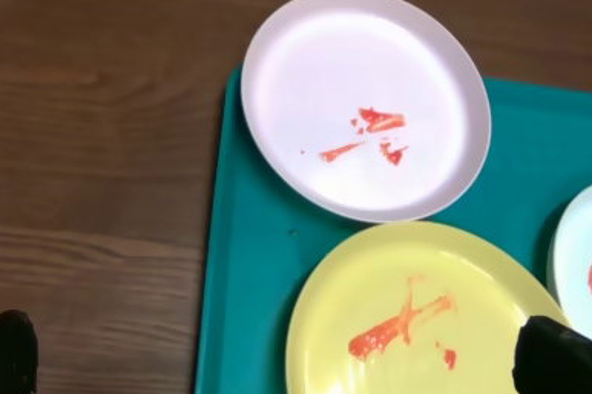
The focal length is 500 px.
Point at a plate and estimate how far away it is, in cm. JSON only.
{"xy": [364, 98], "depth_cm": 37.6}
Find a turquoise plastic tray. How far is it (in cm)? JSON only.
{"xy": [575, 138], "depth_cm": 41.2}
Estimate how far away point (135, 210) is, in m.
0.321
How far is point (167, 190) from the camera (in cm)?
33.2
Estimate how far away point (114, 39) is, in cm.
38.1
